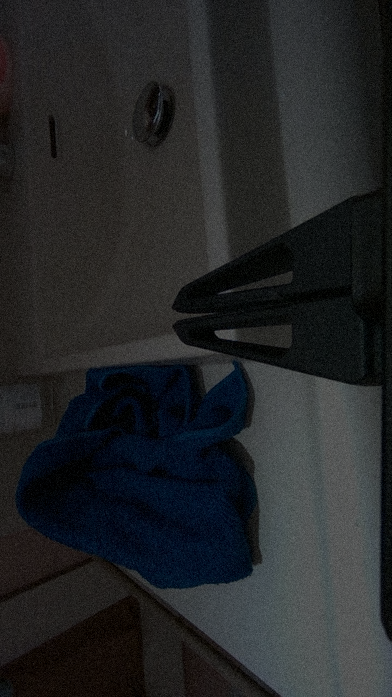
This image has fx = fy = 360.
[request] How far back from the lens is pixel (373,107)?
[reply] 17.5cm
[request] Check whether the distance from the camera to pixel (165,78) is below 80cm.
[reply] yes
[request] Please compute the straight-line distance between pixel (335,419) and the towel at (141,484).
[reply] 14.4cm
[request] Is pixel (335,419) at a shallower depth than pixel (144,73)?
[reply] yes
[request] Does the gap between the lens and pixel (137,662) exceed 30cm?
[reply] yes
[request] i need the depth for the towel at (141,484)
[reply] 25.0cm
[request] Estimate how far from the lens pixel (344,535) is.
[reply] 18.2cm
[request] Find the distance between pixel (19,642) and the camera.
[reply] 48.2cm
